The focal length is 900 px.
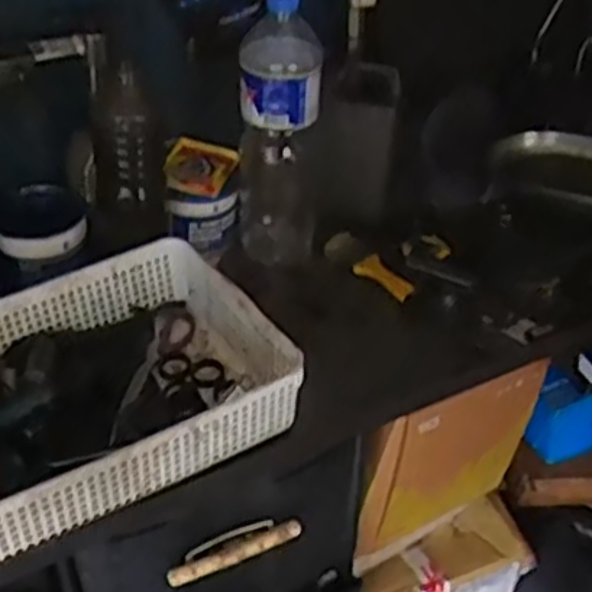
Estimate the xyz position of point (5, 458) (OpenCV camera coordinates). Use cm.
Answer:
(-26.1, 14.5, 79.0)

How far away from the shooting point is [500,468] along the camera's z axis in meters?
1.259

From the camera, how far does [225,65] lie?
1.016 metres

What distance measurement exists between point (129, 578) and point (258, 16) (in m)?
0.593

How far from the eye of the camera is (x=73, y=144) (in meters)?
0.992

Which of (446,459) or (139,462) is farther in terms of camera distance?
(446,459)

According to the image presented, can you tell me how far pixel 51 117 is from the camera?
0.967 m

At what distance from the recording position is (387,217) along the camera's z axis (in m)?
1.082

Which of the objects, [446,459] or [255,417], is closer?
[255,417]

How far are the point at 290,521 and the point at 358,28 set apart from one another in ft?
1.888

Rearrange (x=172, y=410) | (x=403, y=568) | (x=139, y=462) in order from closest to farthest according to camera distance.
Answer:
(x=139, y=462), (x=172, y=410), (x=403, y=568)

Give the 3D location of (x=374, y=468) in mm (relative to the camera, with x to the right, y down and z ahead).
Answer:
(87, 192, 999)

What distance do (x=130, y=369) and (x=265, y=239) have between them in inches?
12.04

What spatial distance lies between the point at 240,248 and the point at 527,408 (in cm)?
45.2

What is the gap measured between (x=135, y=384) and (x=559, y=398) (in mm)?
669

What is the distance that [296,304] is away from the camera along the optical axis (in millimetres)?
1034

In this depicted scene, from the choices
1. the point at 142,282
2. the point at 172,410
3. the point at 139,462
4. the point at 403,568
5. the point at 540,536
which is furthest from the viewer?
the point at 540,536

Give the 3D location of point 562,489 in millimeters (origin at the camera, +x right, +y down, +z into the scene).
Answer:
(380, 277, 1293)

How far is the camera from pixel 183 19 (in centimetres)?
99.6

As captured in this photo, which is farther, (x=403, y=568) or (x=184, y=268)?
(x=403, y=568)

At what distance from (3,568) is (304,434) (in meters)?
0.294

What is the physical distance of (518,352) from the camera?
97.8 centimetres

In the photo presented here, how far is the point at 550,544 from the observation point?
1.354m
